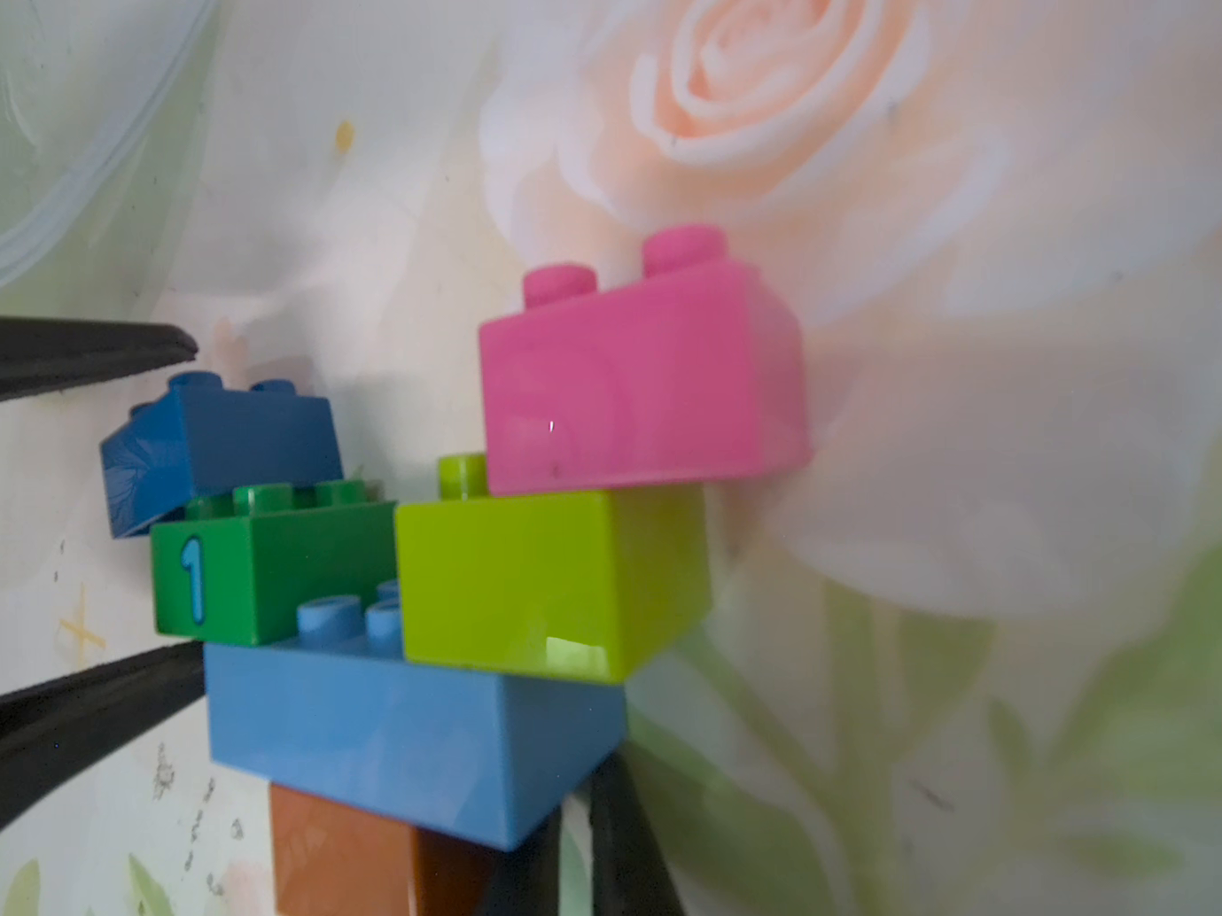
I'm about to grab the light blue bar. How wide is it?
0.021 m
Let me know the depth of the orange brick.
0.086 m
Give me the range from the camera to the light blue bar.
0.079 m
